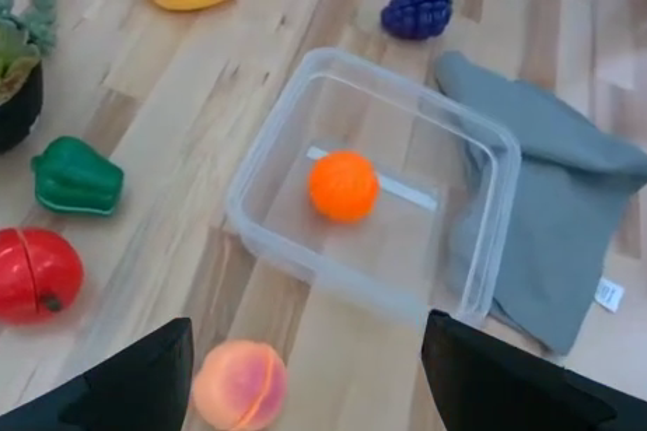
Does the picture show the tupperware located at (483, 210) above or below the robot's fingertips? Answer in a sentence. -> In the picture, the tupperware located at (483, 210) is above the robot's fingertips.
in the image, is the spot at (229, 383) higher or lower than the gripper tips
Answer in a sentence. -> The spot at (229, 383) is lower in the image.
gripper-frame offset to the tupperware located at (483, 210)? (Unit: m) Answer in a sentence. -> You'd move 0.144 m right, 0.023 m down and 0.214 m forward.
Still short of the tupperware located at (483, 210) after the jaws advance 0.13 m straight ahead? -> yes
